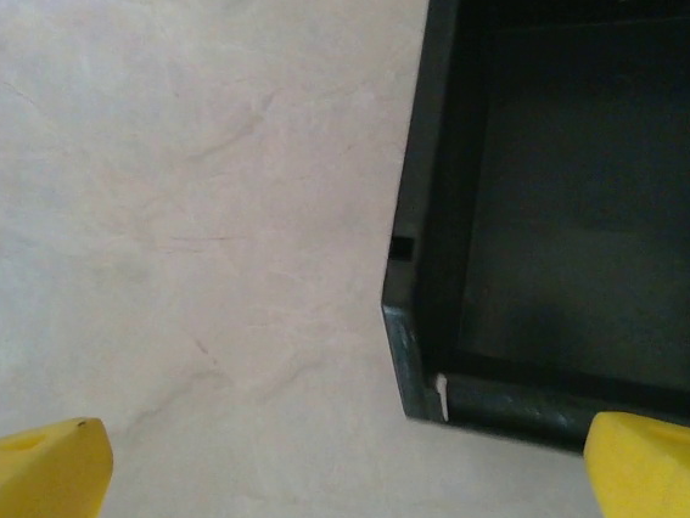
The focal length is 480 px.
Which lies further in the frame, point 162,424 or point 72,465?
point 162,424

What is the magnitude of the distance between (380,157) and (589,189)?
0.299ft

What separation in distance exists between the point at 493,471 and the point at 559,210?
10.7cm

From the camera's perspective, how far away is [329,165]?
0.24 meters

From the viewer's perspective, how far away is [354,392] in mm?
215

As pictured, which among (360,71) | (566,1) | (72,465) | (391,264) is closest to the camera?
(72,465)

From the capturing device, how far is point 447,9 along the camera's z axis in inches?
5.62

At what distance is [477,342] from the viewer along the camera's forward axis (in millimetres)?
196

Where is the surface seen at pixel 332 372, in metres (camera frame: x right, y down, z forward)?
(-0.006, 0.052, 0.220)

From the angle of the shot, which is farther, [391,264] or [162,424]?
[162,424]

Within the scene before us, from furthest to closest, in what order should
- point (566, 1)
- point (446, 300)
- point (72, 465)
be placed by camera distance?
point (566, 1) → point (446, 300) → point (72, 465)

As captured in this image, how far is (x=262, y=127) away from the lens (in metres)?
0.26

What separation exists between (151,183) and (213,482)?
16.9cm

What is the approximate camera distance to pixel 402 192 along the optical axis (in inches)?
5.55

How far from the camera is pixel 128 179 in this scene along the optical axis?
0.940 ft

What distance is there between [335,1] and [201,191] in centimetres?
12.4

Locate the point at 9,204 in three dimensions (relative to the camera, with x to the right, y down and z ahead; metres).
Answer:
(-0.232, -0.037, 0.325)

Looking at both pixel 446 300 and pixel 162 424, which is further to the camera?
pixel 162 424

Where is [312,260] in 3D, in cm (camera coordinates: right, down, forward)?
(-1.6, 0.1, 23.3)

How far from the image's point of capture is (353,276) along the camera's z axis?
22.4 cm

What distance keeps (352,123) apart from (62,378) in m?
0.23

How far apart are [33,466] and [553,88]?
21.5 cm

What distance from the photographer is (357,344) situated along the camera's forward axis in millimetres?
218
